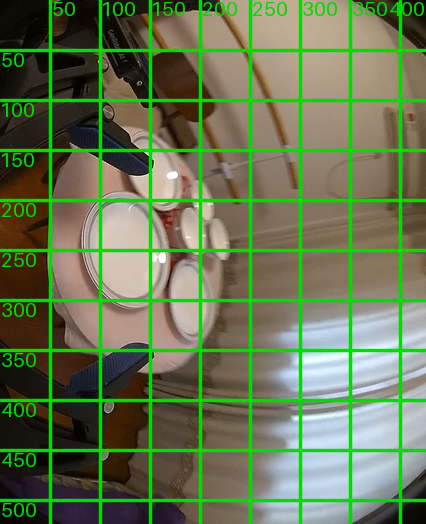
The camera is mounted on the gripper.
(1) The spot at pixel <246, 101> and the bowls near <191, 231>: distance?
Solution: Approximately 1.36 metres.
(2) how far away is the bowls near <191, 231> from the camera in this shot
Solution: I'd say 0.52 metres.
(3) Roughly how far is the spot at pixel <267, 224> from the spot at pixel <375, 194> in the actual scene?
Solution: I get 1.35 metres.
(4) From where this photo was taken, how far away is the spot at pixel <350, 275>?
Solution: I'd estimate 1.29 metres.
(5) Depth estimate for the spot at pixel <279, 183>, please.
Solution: It's roughly 1.71 metres from the lens.
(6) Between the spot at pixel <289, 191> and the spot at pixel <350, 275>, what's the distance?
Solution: 0.95 metres or so.
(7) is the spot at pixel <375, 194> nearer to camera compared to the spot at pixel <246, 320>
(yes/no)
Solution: No.
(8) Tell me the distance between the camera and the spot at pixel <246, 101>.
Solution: It's 1.19 metres away.
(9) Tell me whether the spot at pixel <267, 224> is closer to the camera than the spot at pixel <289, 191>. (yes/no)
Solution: No.
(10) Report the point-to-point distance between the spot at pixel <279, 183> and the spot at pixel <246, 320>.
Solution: Roughly 1.24 metres.
